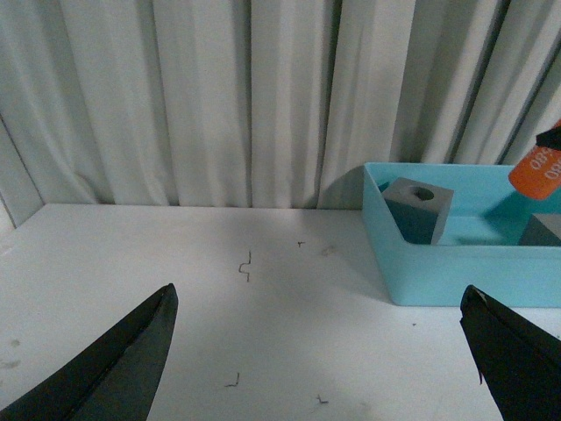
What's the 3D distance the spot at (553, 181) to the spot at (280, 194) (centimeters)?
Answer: 40.5
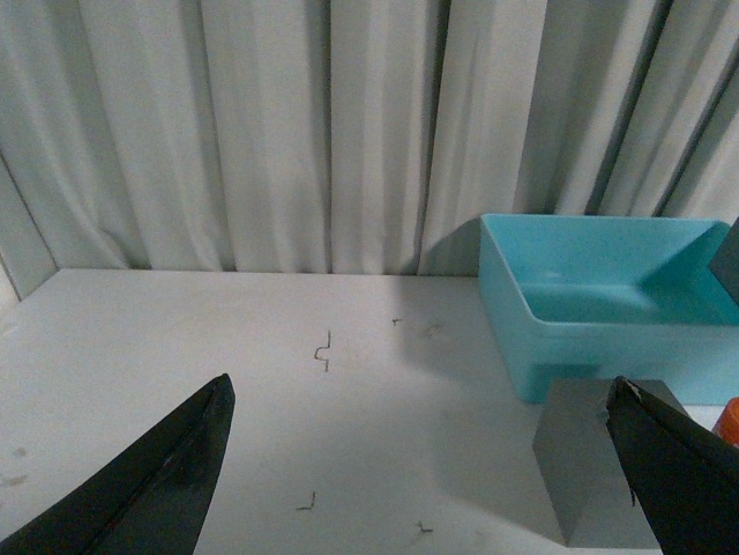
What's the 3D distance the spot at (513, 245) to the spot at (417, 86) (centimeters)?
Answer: 23.9
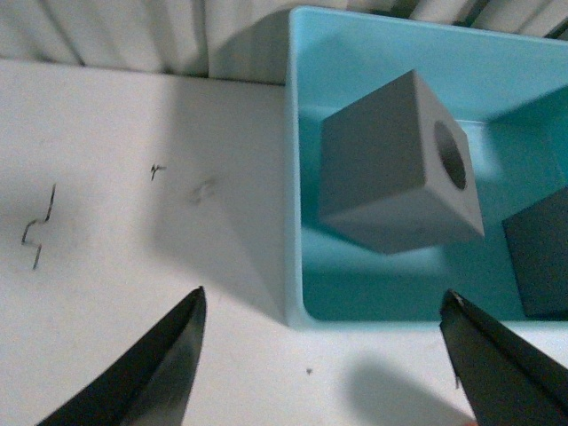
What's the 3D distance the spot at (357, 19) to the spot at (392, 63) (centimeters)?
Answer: 5.8
